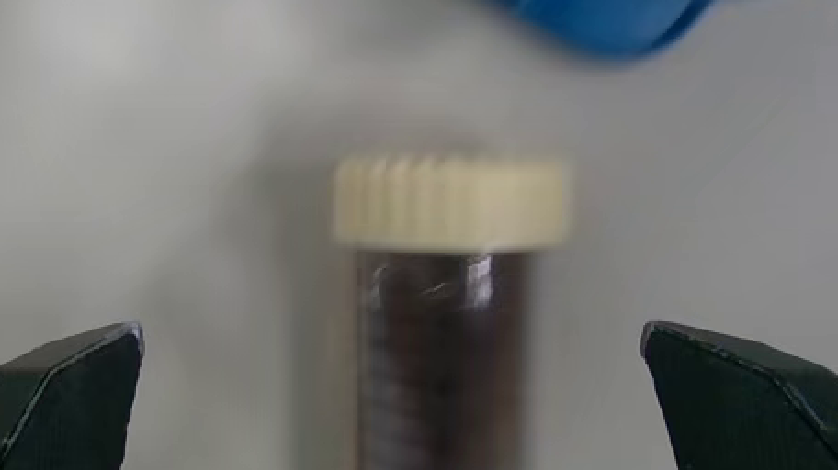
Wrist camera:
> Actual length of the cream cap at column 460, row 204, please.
0.039 m
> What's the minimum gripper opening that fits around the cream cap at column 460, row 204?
0.015 m
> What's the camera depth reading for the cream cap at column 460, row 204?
0.109 m
